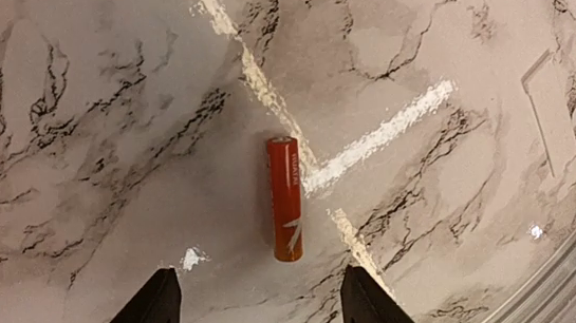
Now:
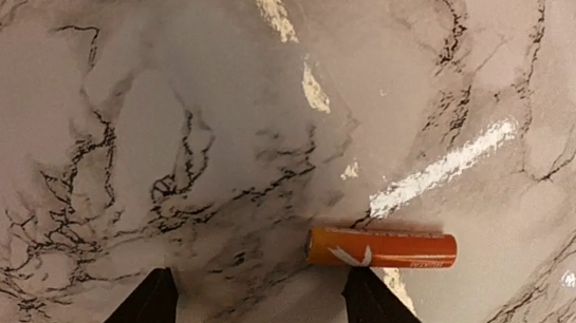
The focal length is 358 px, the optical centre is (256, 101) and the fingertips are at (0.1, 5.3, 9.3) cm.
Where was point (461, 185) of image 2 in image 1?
[285, 84]
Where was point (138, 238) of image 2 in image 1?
[25, 157]
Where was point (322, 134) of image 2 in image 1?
[148, 48]
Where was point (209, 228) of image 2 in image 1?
[74, 139]
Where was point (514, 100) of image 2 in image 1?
[328, 5]
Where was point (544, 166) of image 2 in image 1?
[380, 65]
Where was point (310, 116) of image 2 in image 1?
[137, 35]
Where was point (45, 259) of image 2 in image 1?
out of view
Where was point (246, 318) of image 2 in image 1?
[117, 224]
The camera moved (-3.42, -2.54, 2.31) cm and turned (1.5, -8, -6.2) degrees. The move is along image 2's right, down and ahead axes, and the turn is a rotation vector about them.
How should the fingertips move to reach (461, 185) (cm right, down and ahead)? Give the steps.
In image 1: (285, 84)
Lens distortion: too large to triangulate
Depth by eye ≈ 9.1 cm
Right of the camera ≈ 6.0 cm
Down from the camera ≈ 2.5 cm
From the fingertips = (right, down, depth) - fingertips = (6.0, 2.5, 9.1) - (0.1, 5.3, 9.3) = (5.9, -2.8, -0.2) cm
Between the fingers? no
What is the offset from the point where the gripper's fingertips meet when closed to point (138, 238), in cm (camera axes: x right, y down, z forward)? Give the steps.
In image 1: (25, 157)
Lens distortion: noticeable, but triangulation still works here
Corrected for the turn = (25, 157) rotated by (-1.5, 8, 6.2) degrees = (85, 141)
Shift in y = 141 - 238 = -97 px
Pixels from centre = 141 - 101 = 40 px
Depth = (focal length · move down - pixels from centre · move ahead) / shift = (358 · (-2.54) - 40 · 2.31) / (-97) = (-909.32 - 92.4) / (-97) = -1001.72 / (-97) = 10.3 cm
Right of the camera ≈ -3.7 cm
Down from the camera ≈ 4.3 cm
From the fingertips = (right, down, depth) - fingertips = (-3.7, 4.3, 10.3) - (0.1, 5.3, 9.3) = (-3.8, -1.0, 1.0) cm
Between the fingers? maybe
